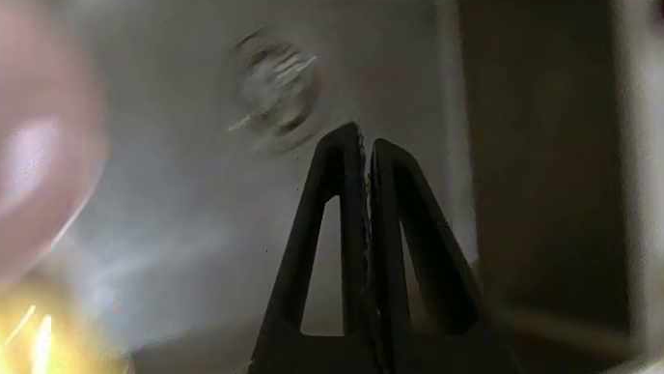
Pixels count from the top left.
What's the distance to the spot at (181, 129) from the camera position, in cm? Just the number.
55.7
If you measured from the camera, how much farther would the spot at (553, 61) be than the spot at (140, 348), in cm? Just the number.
11.8
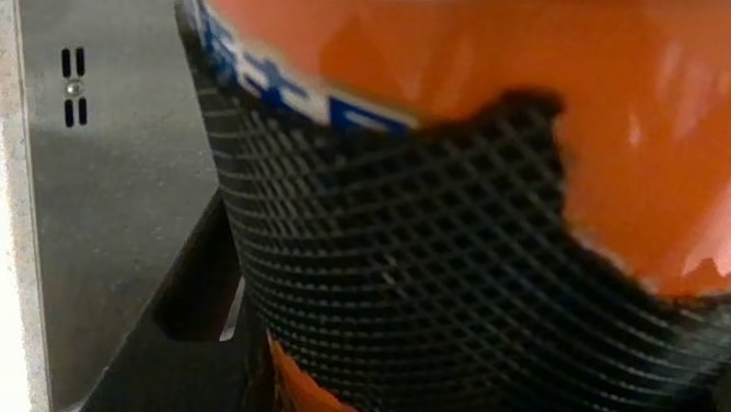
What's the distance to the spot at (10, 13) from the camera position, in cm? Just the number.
38.7
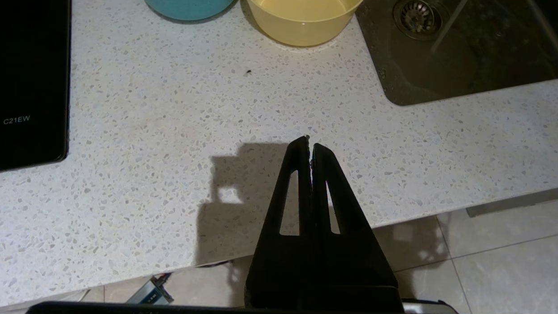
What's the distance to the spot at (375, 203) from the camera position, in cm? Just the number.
23.9
